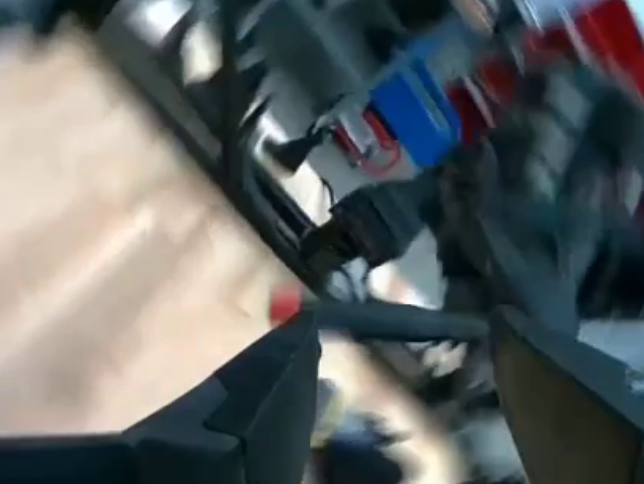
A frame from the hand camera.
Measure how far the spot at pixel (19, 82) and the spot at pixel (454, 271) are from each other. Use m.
0.412 metres
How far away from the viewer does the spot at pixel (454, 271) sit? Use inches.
10.0 inches
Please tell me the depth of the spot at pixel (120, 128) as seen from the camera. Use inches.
20.3 inches
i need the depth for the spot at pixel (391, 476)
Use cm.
53.1 centimetres
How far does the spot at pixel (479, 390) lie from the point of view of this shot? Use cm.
26.8 centimetres
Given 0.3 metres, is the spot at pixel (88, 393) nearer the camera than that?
no
